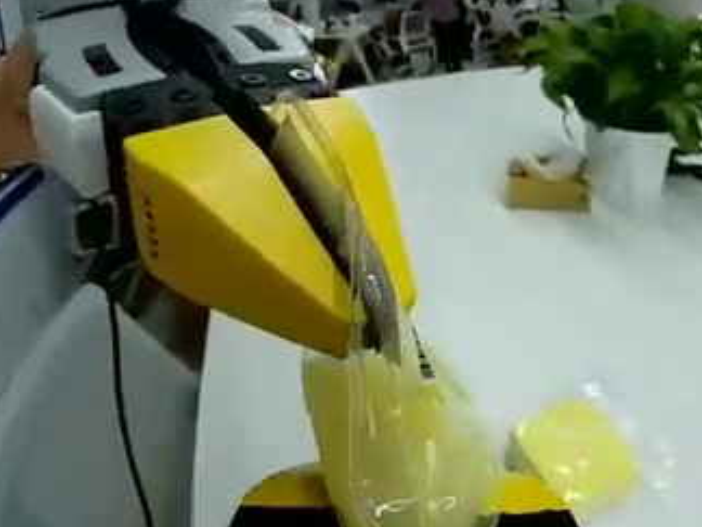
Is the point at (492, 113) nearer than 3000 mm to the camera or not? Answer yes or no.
Yes

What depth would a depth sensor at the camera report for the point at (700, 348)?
About 373 mm

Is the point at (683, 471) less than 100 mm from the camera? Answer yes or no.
No

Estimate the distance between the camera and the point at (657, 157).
About 583 mm

